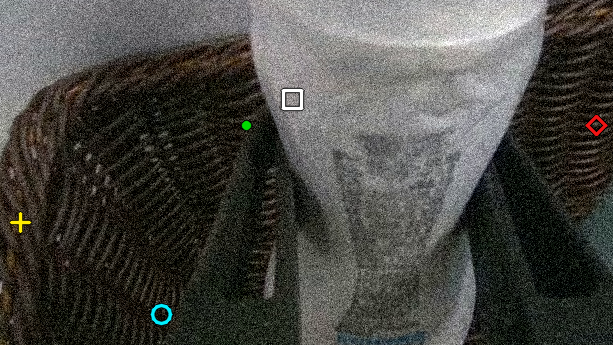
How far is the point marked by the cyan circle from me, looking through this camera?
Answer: about 23.7 centimetres
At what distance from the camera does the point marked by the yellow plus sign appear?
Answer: about 17.1 centimetres
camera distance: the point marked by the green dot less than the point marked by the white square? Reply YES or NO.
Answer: NO
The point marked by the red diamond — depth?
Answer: about 25.2 centimetres
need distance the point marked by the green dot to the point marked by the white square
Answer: about 10.9 centimetres
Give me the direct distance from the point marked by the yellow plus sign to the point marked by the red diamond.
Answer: about 22.2 centimetres
